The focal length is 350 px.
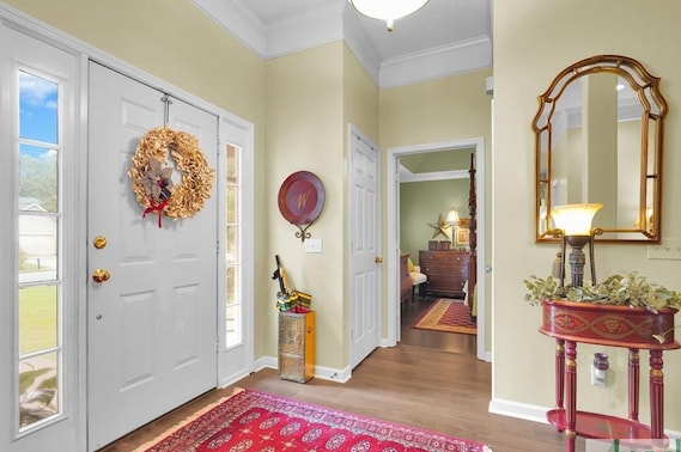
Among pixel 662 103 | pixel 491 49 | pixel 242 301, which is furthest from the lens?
pixel 491 49

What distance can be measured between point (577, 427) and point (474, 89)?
302 cm

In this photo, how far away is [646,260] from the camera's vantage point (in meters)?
2.15

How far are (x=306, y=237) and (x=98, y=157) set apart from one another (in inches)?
65.5

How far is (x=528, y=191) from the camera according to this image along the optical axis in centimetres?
241

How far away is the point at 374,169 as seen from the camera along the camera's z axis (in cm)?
384

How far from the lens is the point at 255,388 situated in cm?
272

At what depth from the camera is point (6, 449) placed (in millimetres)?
1459

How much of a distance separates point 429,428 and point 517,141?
77.5 inches

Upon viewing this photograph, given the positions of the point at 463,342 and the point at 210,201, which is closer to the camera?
the point at 210,201

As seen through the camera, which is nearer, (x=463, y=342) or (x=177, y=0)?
(x=177, y=0)

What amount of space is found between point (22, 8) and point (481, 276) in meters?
3.85

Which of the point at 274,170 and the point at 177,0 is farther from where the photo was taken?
the point at 274,170

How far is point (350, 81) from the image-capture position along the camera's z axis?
320cm

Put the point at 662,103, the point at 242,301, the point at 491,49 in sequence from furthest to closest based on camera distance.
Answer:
1. the point at 491,49
2. the point at 242,301
3. the point at 662,103

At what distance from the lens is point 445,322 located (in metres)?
5.04

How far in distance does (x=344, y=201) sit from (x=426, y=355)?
1860 millimetres

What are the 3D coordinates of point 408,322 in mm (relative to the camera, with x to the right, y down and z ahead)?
(970, 1385, 5034)

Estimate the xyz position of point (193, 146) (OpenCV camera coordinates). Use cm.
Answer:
(-102, -55, 240)

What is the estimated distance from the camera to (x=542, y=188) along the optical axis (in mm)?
2373

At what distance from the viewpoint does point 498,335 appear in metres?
2.46

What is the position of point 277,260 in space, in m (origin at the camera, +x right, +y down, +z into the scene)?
(-0.58, 0.31, 3.15)

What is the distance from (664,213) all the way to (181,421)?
3.20m
